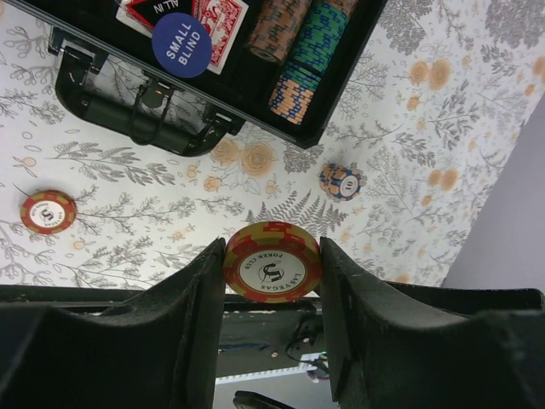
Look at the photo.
**Depth of the open case seen at x=285, y=129 from the viewer?**
About 0.331 m

**What is the depth value of the spot at x=361, y=220?**
About 0.497 m

**Which is nearer to us in this shot, the red-and-yellow chip seen at x=272, y=271 or the red loose chip seen at x=48, y=211?**
The red-and-yellow chip

**How far back from the lens is the blue button seen at x=182, y=45?**
About 0.263 m

**From the camera's point of view, which is nearer: the red card deck seen at x=225, y=19 or the tabletop seen at x=409, y=153?**
The red card deck

**is the blue loose chip seen at x=342, y=181 further away than 0.6 m from cam**
No

**how far is it the open case seen at x=285, y=129 to the blue loose chip seen at x=342, y=181**
About 0.113 m

